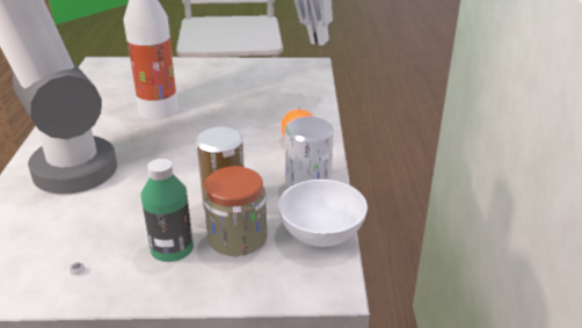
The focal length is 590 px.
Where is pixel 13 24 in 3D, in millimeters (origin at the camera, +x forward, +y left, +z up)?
(794, 367, 184)

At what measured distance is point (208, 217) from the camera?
2.587 feet

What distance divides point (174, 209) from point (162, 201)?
19mm

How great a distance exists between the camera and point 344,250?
818 mm

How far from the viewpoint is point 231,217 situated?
0.766 metres

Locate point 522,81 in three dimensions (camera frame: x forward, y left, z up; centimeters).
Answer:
(97.1, -38.8, 13.8)

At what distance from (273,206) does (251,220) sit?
129mm

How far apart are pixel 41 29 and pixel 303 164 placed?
1.341 feet

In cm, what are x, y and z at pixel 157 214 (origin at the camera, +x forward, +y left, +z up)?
(75.8, 17.0, -6.5)

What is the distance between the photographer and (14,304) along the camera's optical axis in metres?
0.741

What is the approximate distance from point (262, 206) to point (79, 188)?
1.063ft

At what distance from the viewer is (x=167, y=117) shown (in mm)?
1141

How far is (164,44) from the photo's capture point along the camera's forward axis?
42.09 inches

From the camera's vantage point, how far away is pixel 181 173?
0.981 meters

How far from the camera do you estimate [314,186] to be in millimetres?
877

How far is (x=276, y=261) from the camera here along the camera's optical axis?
80.2 centimetres
